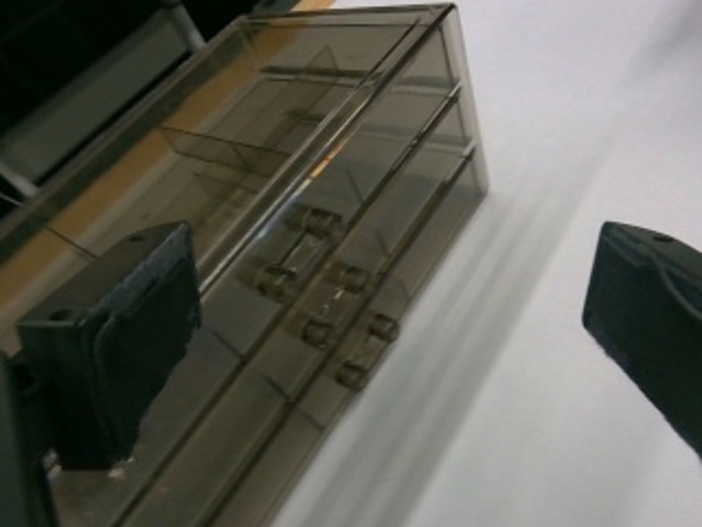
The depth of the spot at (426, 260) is 226 mm.
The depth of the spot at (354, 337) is 196 mm.
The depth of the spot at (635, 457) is 159 mm.
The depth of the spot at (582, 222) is 226 mm.
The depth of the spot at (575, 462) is 165 mm.
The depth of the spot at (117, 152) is 225 mm.
